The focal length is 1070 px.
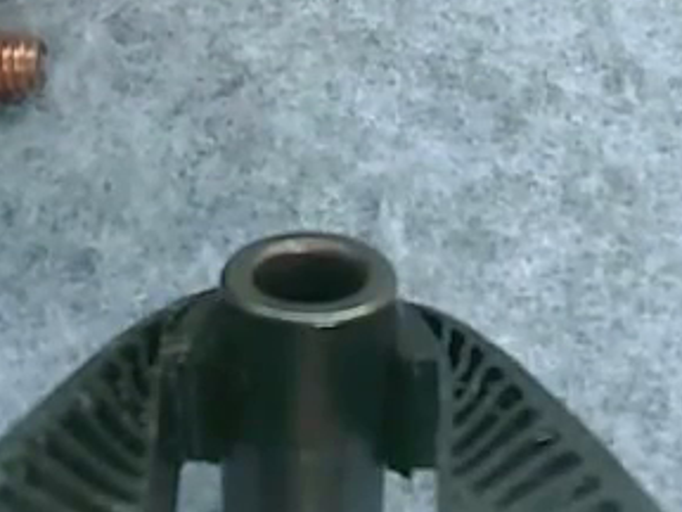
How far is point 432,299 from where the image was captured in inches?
5.50

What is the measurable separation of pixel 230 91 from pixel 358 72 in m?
0.02

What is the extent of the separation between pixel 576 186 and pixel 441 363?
43mm

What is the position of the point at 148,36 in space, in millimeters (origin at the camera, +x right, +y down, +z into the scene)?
(-27, -30, 147)

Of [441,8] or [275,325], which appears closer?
[275,325]

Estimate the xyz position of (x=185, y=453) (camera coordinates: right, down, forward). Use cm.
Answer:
(-1.5, 1.9, 10.9)

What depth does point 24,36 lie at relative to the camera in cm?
14.3

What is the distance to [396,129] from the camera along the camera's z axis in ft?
0.47

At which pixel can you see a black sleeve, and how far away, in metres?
[299,394], 0.107 metres

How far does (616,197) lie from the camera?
14.1 centimetres

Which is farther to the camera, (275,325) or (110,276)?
(110,276)

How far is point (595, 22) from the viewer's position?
0.475 feet

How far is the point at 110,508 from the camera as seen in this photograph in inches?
3.70

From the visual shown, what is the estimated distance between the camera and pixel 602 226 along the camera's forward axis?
0.14 m

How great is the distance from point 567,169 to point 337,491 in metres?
0.05

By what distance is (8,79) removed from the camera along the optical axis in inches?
5.60

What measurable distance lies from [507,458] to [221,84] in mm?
70
